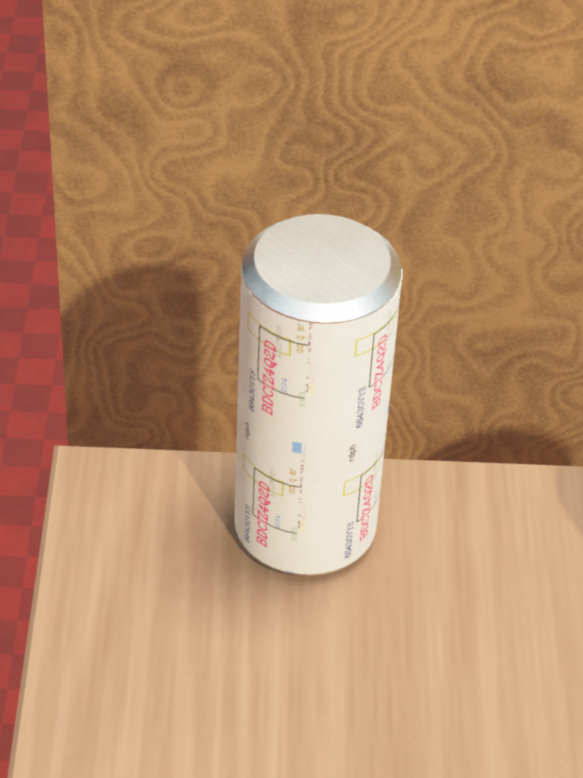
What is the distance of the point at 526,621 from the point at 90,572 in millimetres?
160

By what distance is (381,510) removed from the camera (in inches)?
30.09

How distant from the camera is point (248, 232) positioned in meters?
0.85

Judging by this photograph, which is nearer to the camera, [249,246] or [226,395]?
[249,246]

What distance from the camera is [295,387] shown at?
668mm

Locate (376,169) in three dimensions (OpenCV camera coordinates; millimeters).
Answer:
(35, -90, 824)

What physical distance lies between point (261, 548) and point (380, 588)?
46mm

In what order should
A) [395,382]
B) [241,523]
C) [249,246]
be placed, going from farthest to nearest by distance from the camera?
[395,382] > [241,523] > [249,246]

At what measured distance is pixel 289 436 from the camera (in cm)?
68.5

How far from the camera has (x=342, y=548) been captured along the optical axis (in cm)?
72.9

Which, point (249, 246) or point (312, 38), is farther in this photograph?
point (312, 38)

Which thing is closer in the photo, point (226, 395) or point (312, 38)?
point (312, 38)

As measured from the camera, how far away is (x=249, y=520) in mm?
729

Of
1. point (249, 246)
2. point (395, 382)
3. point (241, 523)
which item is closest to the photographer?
point (249, 246)

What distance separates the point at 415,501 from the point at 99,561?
0.12m

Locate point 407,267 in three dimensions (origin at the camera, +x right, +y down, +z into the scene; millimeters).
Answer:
(50, -52, 862)

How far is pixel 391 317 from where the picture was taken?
0.66 m

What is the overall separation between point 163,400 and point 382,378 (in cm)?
25.6

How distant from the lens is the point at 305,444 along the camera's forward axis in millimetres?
686

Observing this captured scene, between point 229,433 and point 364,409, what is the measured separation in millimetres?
259

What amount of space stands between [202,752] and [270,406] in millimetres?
119

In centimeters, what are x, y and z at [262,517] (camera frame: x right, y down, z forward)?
(-1.0, 4.6, 72.1)

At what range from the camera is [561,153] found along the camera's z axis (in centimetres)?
81.7
